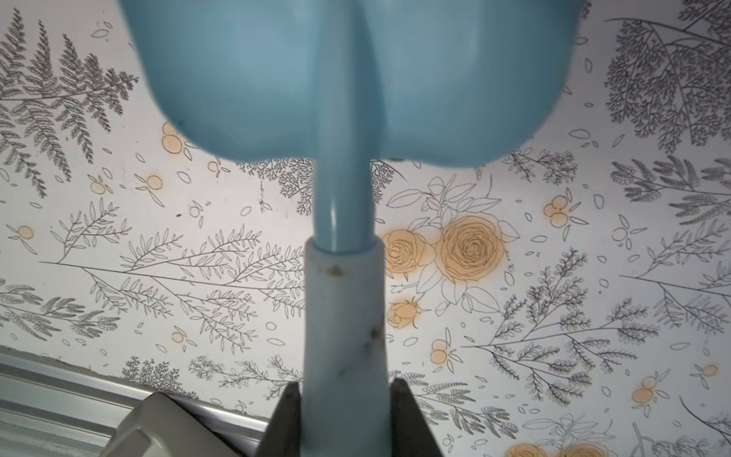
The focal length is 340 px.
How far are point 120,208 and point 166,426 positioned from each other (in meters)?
0.138

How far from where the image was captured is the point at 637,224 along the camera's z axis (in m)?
0.208

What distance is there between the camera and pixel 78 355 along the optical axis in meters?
0.224

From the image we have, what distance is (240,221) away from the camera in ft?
0.649

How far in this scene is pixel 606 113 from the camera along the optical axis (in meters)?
0.187

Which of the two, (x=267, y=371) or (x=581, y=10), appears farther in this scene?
(x=267, y=371)

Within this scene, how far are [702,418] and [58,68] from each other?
0.449 metres

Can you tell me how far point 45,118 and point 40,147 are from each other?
1.7 cm

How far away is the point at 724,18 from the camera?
0.571 feet

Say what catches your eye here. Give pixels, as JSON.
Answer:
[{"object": "blue hand trowel", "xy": [352, 57]}]

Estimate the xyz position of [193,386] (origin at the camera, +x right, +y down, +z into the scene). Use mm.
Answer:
(-120, 101, 235)

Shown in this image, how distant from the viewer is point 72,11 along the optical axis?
0.521ft

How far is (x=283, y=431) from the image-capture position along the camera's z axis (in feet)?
0.249

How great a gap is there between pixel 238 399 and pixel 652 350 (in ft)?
0.901

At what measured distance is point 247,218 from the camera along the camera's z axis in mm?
197

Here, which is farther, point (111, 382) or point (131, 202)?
point (111, 382)

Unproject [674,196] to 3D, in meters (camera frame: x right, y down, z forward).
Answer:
(0.173, -0.018, 0.203)

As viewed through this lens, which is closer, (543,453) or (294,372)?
(294,372)
